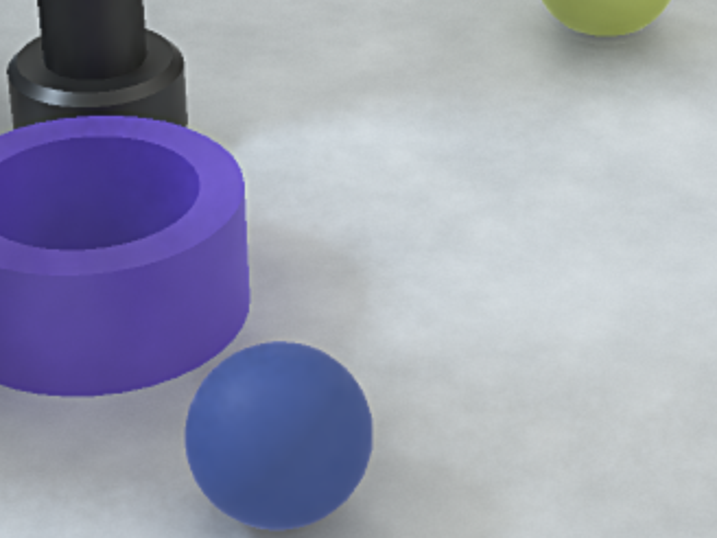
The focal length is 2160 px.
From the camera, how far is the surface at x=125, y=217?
I'd estimate 79.9cm.
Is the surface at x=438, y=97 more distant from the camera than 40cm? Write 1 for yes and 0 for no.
1
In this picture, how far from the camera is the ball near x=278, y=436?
Roughly 63.5cm from the viewpoint.
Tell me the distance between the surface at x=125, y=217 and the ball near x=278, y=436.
Looks like 18.7cm.
